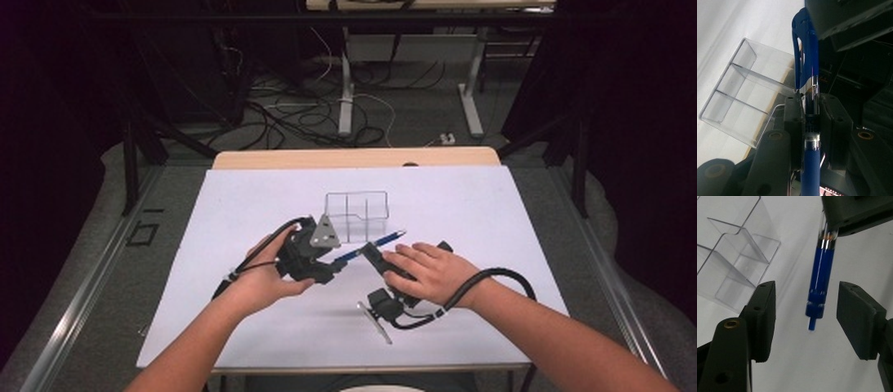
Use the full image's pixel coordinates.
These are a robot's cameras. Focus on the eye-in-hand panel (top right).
Query: What distance is the blue clip @ column 799, row 37 from the camera at, in cm? Number only.
Result: 9.2
Query: Is it the surface at column 739, row 69 or the surface at column 864, row 90 that's farther from the camera?
Result: surface at column 864, row 90
Query: Hey, which is nearer the camera, the surface at column 715, row 34 or the surface at column 702, row 131?
Result: surface at column 715, row 34
Query: Measure the blue clip @ column 799, row 37 to the surface at column 840, row 158, straight line. I need it in cm. Number only.
Result: 6.2
Query: What depth would a depth sensor at the camera report for the surface at column 840, row 158, in cm? Number only.
Result: 7.6
